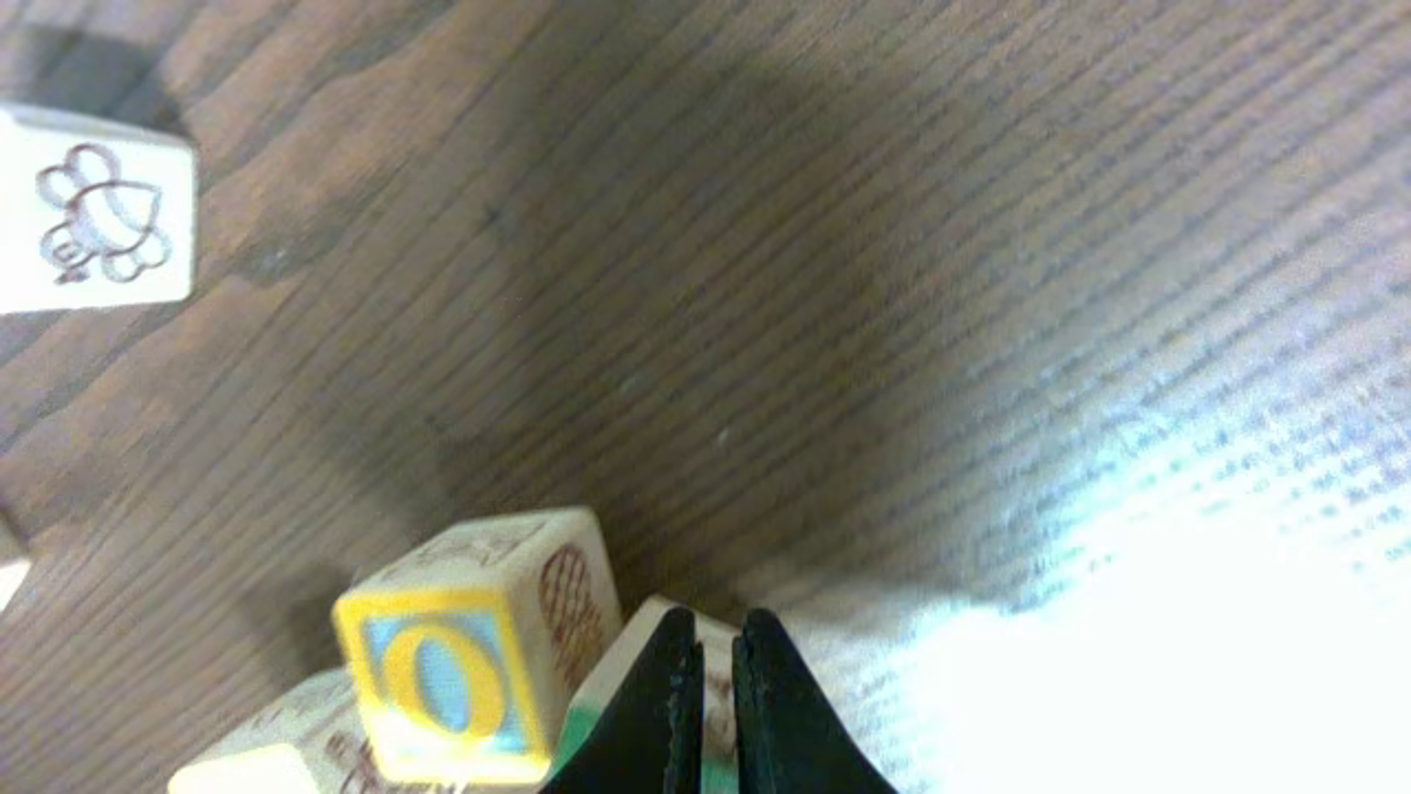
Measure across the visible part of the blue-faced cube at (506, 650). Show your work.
Physical size: about 4.1 cm
Edge pixels: (355, 688), (621, 622)
Size in pixels = sqrt((621 - 355)^2 + (688 - 622)^2) = 274 px
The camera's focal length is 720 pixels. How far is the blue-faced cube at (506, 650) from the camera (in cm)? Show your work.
Depth = focal length * physical size / size in pixels = 720 * 4.1 / 274 = 10.8 cm
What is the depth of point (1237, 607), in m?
0.100
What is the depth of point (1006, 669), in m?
0.111
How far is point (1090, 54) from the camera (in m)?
0.092
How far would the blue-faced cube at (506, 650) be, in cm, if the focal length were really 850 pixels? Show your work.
Depth = focal length * physical size / size in pixels = 850 * 4.1 / 274 = 12.7 cm
